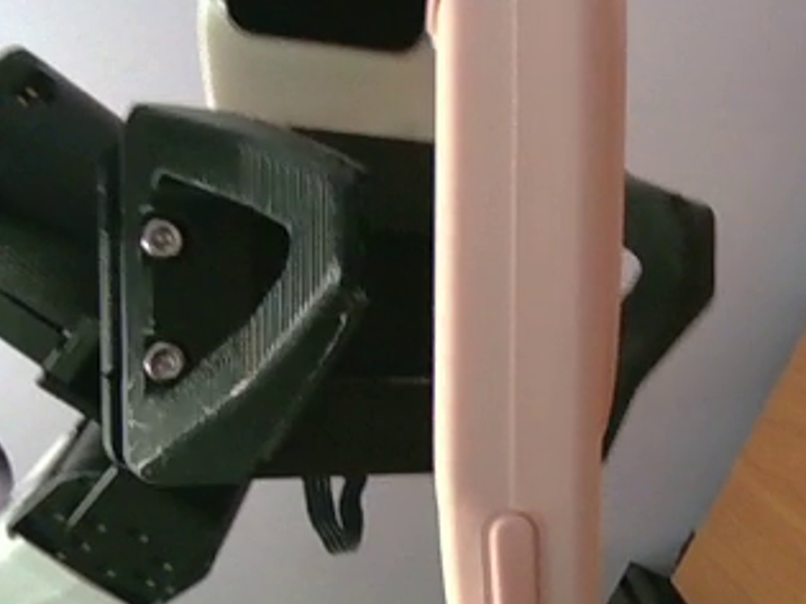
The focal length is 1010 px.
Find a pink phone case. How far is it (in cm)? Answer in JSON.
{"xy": [525, 19], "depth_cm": 7.0}
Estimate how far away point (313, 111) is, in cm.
20.2
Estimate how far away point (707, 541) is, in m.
0.660
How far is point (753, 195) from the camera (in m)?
0.712
